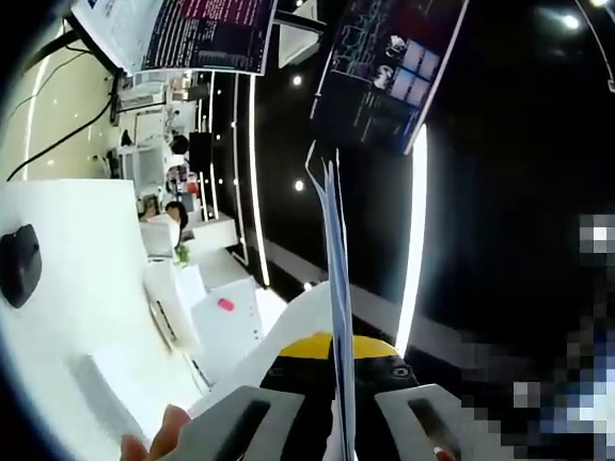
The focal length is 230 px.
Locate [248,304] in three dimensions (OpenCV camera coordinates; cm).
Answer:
(-40.9, 49.7, 143.7)

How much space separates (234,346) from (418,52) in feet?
6.137

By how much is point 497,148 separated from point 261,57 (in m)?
1.969

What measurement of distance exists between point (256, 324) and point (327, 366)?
1.629 meters

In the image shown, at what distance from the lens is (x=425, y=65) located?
410mm

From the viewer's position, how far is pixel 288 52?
95.92 inches

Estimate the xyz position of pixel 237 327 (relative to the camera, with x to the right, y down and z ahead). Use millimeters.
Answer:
(-504, 670, 1431)

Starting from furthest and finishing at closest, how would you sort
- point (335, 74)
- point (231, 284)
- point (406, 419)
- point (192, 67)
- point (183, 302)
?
point (231, 284) > point (183, 302) > point (335, 74) > point (192, 67) > point (406, 419)

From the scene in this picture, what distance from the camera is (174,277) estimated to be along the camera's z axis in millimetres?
792

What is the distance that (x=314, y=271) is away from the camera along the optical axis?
3714 millimetres

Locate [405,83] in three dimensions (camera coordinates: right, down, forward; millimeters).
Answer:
(236, -376, 444)

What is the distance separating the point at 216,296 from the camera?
4.180ft

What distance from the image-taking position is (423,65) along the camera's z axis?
41.0 cm

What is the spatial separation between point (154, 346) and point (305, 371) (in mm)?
778

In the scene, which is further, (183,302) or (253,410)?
(183,302)

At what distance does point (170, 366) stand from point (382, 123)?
1.084 meters

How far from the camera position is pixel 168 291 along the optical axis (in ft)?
2.528

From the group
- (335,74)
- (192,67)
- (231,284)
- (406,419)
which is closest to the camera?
(406,419)

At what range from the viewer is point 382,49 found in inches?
14.59

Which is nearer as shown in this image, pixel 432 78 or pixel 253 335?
pixel 432 78

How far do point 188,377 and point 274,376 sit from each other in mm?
1176

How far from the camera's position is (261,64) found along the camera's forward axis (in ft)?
1.048

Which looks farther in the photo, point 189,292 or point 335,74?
point 189,292
